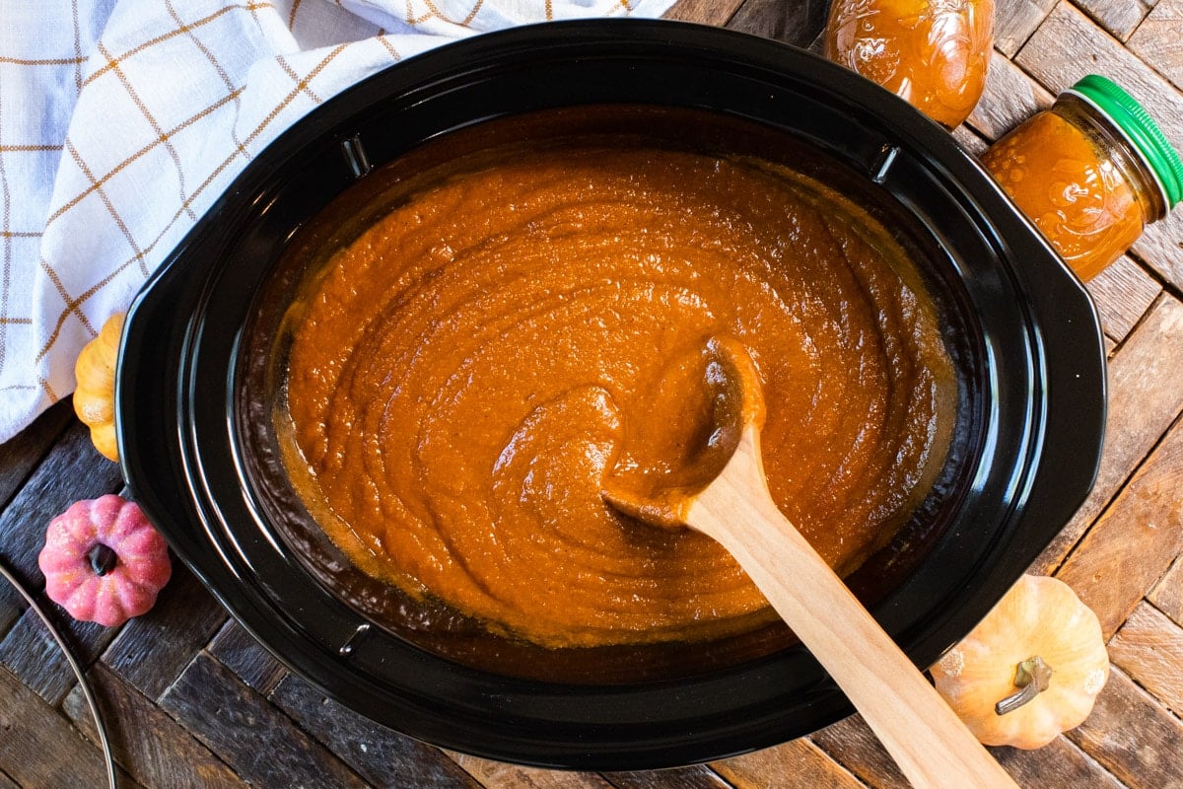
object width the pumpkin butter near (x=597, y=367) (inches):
10
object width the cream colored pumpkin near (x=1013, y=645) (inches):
3
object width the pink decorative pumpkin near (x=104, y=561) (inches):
2
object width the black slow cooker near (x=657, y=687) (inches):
14
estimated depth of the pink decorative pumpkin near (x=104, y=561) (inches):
19
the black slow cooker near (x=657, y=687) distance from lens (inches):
17
